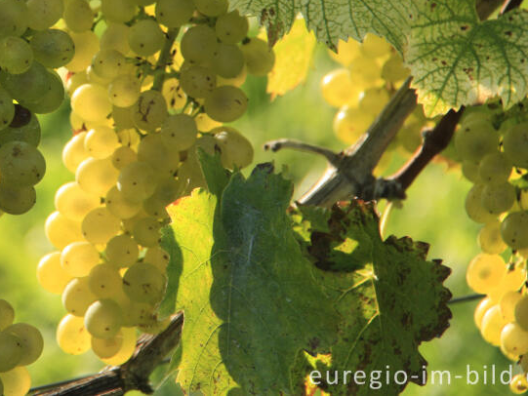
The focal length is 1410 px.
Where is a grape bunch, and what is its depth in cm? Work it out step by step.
Pixel: (368, 91)
Opposite edges: (346, 40), (408, 152)
Span in the image = sqrt((408 - 346)**2 + (152 - 40)**2) = 128 px
Real span ~ 5.5 cm
Distance from the camera = focal length * real span / span in the image = 1410 * 5.5 / 128 = 60.6 cm
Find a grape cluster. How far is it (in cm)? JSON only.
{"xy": [138, 97], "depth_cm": 49.6}
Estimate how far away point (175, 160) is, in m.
0.496
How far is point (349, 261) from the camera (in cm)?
48.5
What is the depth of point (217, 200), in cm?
46.4
